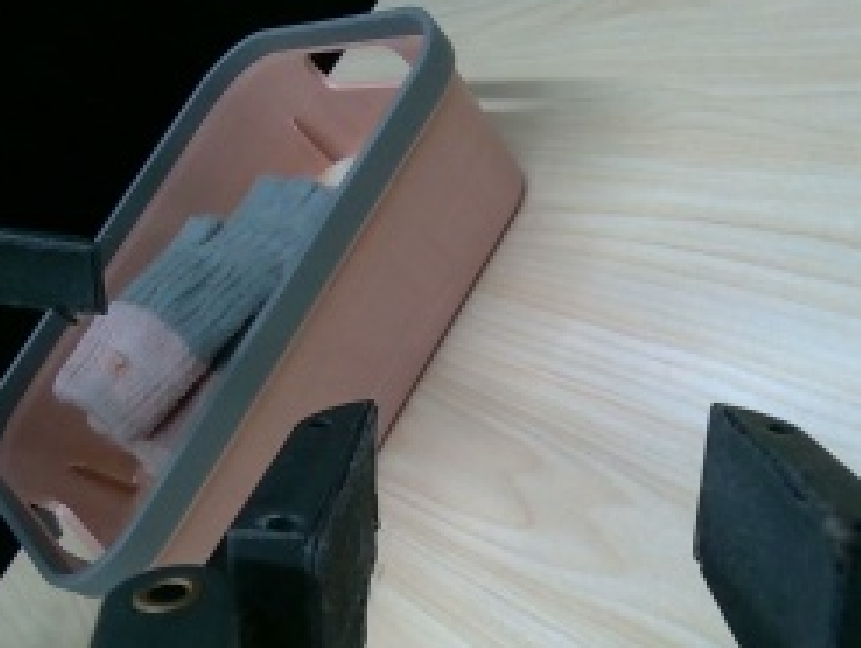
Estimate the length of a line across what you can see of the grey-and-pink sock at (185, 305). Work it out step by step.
Actual span: about 14.9 cm
Opposite edges: (90, 414), (296, 180)
Span in the image = sqrt((296 - 90)^2 + (414 - 180)^2) = 312 px
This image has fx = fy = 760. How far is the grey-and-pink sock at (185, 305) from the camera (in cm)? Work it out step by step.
Distance from the camera = focal length * actual span / span in the image = 760 * 14.9 / 312 = 36.3 cm
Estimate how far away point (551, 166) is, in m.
0.360
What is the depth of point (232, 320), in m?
0.326
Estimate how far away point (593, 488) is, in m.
0.269
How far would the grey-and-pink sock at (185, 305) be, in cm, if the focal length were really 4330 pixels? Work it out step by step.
Distance from the camera = focal length * actual span / span in the image = 4330 * 14.9 / 312 = 206.8 cm
